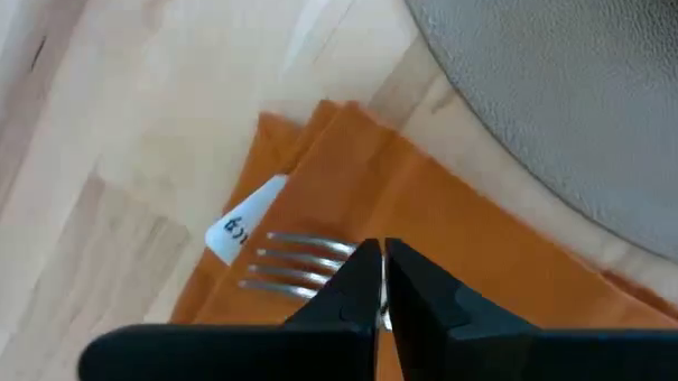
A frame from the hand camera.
The vector from pixel (578, 124) to the fork at (306, 276) has a length of 107 millimetres.
The estimated depth of the fork at (306, 276) from the camera is 128 millimetres.
Out of pixel (609, 22) and pixel (16, 319), the one further from the camera is pixel (16, 319).
Pixel (127, 316) appears at a camera distance of 143 millimetres.
The distance between the lens and pixel (578, 124) is 122 millimetres.
Taking depth into account, pixel (288, 37) and pixel (609, 22) are 104 millimetres apart.
The distance between the camera and pixel (186, 85) comes out to 126 millimetres.
